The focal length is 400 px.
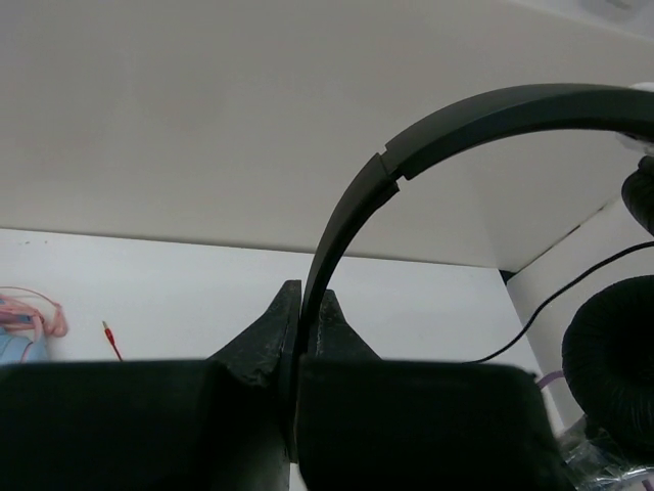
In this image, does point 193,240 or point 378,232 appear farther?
point 378,232

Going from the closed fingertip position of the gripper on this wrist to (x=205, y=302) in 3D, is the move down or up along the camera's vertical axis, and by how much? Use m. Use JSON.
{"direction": "down", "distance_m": 0.072}

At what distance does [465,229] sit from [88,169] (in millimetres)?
664

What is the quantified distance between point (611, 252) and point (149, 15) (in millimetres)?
853

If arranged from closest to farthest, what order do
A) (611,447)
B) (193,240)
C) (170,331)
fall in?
(611,447), (170,331), (193,240)

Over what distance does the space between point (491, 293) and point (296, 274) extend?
0.47 m

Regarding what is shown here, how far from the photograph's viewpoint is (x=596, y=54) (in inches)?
19.37

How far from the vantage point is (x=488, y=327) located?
86.4cm

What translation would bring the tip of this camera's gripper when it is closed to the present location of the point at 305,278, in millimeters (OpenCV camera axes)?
(-36, 40, 619)

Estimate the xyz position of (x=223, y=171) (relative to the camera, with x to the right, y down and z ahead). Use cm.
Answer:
(-15.1, -11.3, 58.3)

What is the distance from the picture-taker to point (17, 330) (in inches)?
20.40

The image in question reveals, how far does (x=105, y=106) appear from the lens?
1.538 feet

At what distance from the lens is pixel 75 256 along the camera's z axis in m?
0.64

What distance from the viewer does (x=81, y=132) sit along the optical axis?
1.624 ft

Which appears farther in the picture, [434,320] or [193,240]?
[434,320]

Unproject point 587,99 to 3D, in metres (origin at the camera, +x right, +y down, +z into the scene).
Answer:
(0.054, -0.031, 0.082)

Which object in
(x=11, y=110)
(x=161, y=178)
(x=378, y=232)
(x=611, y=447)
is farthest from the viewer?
(x=378, y=232)

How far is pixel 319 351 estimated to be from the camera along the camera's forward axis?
0.08 m

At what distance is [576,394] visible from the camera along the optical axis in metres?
0.16

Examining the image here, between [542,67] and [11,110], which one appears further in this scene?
[542,67]

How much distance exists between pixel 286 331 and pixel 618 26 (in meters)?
0.59

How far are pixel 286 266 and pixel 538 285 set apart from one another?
591 mm

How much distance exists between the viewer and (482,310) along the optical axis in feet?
2.91

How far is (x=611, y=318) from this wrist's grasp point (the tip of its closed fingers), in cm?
11.8

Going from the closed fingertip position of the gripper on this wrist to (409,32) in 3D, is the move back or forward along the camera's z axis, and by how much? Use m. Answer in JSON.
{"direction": "forward", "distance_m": 0.289}

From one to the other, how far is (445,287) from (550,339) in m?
0.27

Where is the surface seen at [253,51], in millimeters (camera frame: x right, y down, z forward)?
(-80, -215, 434)
